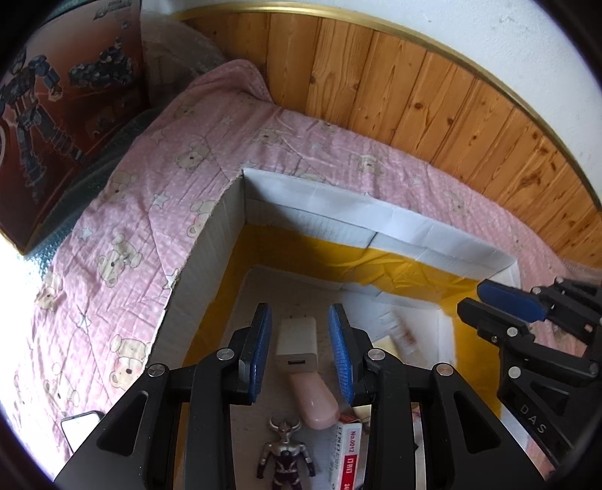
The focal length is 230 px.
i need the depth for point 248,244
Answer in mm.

It's about 177 mm away.

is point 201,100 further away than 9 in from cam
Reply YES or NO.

YES

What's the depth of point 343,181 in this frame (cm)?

Roughly 30.9 cm from the viewpoint.

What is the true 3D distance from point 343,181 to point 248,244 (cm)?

roughly 19.0 cm

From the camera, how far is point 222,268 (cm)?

Roughly 13.9 cm from the viewpoint.

